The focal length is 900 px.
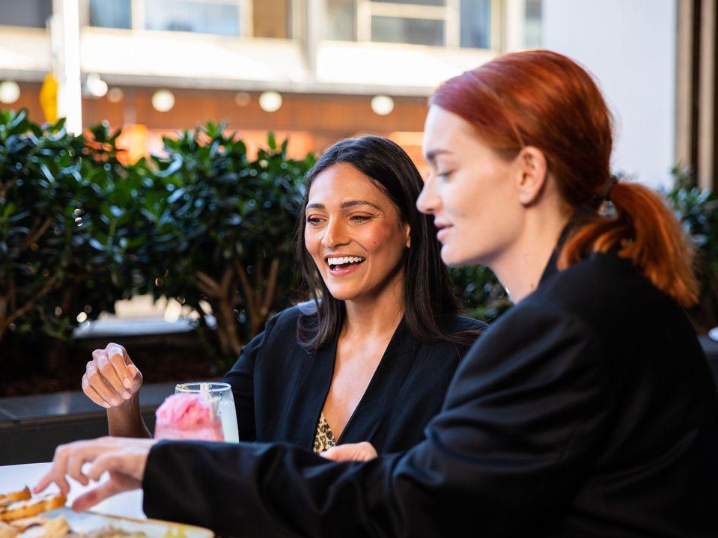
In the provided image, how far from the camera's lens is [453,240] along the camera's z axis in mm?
1276

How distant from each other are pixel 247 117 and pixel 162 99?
152 cm

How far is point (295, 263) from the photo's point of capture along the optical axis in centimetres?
316

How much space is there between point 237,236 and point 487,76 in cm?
232

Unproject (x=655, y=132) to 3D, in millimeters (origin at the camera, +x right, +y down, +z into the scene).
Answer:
(1994, -916, 6092)

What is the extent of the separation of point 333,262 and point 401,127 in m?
15.4

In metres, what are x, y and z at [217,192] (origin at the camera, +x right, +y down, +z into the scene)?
(-0.54, -0.29, 3.45)

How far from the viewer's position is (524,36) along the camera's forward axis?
18843mm

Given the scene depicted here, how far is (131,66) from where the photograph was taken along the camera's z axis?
15248 mm

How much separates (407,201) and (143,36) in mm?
14466

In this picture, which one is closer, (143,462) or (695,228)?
(143,462)

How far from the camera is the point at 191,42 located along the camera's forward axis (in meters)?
15.8

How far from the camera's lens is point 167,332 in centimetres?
423

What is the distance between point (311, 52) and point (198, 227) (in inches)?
534

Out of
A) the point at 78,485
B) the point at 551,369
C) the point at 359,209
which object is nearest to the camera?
the point at 551,369

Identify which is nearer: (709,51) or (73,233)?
(73,233)

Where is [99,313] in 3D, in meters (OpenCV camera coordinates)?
(-1.04, 0.18, 3.63)

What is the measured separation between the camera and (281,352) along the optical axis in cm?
219

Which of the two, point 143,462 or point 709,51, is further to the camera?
point 709,51

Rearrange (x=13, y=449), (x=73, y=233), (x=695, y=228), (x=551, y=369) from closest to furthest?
(x=551, y=369), (x=13, y=449), (x=73, y=233), (x=695, y=228)

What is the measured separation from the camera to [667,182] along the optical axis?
6061mm

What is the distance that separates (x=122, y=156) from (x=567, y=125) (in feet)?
11.1

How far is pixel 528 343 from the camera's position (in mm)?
1119
